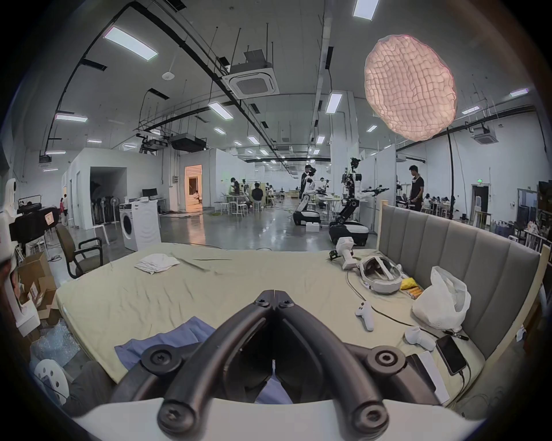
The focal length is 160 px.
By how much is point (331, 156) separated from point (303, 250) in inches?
185.20

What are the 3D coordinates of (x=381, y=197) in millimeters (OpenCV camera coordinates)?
(2122, -465, 2847)

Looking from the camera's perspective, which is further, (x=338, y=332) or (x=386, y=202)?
(x=386, y=202)

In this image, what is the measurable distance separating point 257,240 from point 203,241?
1079 mm

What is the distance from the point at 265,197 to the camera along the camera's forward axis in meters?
7.032

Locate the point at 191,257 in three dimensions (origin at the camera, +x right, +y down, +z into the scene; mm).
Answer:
(-603, 259, 1052)

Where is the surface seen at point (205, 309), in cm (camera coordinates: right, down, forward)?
(-27.7, 34.9, 54.2)

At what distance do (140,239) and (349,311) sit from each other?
9.993ft

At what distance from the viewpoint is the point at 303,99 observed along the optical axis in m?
5.737

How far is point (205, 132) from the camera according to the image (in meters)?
6.821

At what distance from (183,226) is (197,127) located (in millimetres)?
5229

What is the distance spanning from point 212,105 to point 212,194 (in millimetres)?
4262

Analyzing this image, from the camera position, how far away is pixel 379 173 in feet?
9.329

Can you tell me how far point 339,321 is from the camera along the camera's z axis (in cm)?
48.4

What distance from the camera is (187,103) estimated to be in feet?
17.154

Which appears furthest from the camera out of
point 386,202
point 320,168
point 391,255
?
point 320,168

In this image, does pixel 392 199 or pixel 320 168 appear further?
pixel 320 168

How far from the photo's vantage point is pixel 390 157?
2.286 metres

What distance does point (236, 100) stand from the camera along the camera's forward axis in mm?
4025

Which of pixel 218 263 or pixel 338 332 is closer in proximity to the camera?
pixel 338 332

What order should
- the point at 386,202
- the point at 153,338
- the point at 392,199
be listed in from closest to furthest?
the point at 153,338 < the point at 386,202 < the point at 392,199

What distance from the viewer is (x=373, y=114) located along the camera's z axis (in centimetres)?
555.3

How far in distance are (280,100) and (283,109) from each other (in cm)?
67.4
